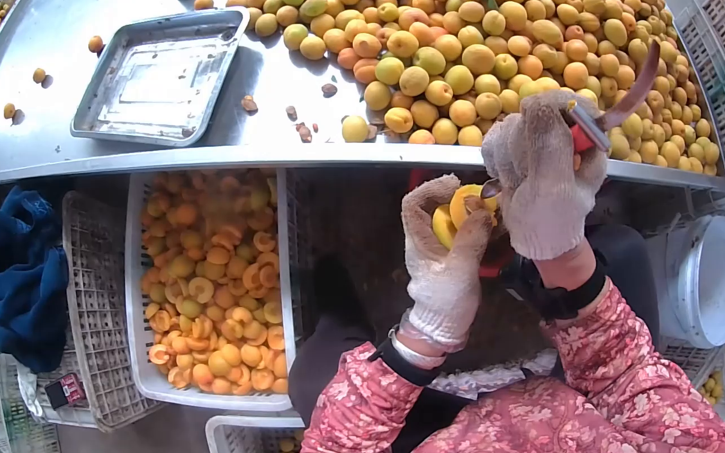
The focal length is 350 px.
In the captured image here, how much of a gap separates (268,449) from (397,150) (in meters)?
0.81

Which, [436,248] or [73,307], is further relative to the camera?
[73,307]

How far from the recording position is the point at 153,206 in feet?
2.06

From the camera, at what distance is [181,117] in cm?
48.1

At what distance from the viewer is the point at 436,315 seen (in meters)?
0.28

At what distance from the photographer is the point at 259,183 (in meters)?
0.64

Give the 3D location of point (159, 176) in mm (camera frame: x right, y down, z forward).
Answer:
(-428, -104, 631)

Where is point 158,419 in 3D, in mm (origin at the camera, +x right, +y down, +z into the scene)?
(-587, 565, 754)

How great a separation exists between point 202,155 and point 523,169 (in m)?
0.39

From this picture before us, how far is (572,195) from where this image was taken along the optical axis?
189 millimetres

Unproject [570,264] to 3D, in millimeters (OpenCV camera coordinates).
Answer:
(159, 30, 228)

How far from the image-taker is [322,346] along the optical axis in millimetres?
445

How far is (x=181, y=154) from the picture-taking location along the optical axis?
0.42 meters

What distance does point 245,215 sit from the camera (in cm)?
63.6

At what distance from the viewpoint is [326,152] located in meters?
0.44

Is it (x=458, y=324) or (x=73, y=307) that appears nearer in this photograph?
(x=458, y=324)

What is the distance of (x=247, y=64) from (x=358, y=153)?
11.25 inches

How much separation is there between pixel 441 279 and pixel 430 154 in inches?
7.79

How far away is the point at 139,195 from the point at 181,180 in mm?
101

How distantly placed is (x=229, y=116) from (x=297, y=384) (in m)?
0.40
